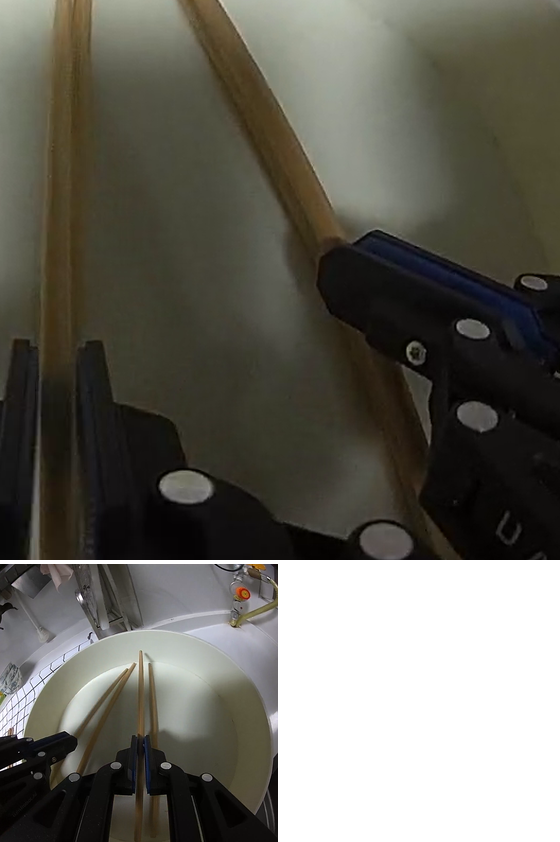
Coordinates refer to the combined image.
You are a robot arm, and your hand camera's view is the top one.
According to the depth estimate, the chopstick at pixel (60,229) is 15.9 centimetres from the camera.
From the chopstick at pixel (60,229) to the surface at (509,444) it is 11.9 centimetres.
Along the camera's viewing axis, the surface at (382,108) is 22.6 centimetres out.
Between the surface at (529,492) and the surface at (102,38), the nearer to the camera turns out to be the surface at (529,492).
